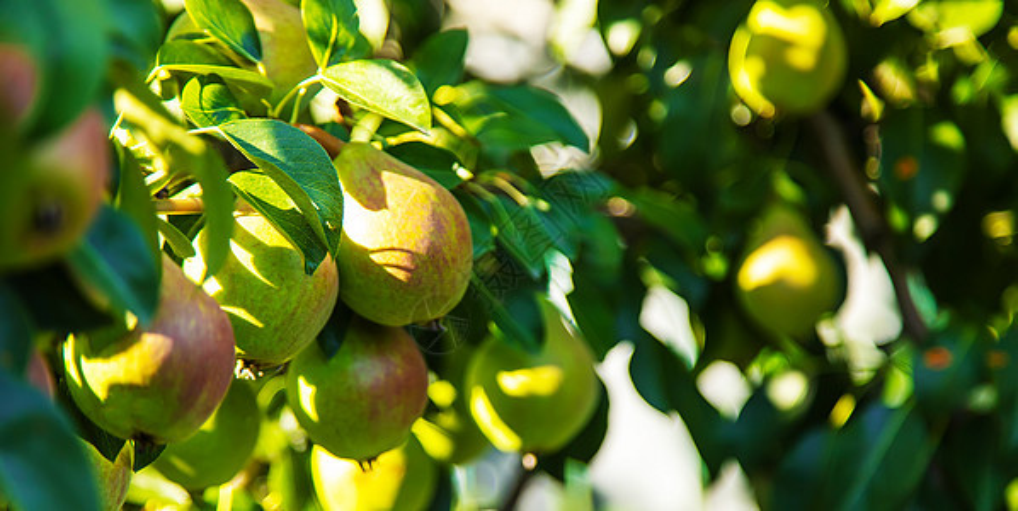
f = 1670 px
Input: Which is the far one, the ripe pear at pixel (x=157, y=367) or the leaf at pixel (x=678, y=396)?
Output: The leaf
